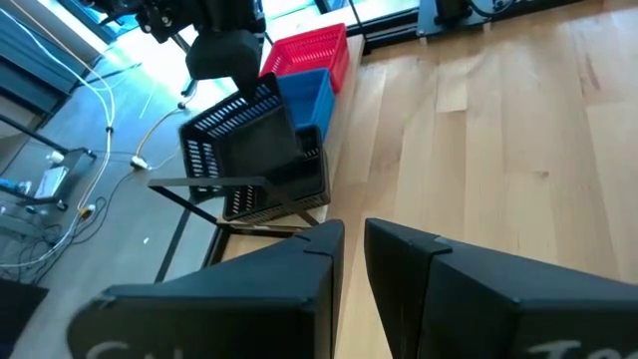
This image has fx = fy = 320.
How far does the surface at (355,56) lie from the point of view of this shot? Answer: 656 mm
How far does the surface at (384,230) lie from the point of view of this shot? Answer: 88 mm
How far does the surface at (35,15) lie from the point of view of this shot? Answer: 2957 mm
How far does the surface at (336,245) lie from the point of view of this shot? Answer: 81 mm
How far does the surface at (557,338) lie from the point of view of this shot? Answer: 36 mm
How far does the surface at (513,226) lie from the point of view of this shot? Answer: 382 mm
